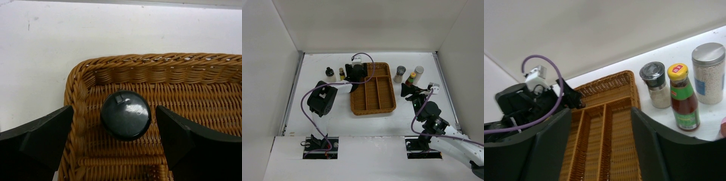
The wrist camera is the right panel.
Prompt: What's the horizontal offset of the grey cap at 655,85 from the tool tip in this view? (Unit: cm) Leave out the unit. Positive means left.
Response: -12.9

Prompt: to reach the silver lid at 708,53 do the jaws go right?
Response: Yes.

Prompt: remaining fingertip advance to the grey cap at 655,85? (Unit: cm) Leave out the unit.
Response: 16.9

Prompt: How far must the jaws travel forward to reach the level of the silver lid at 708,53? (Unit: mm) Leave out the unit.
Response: 167

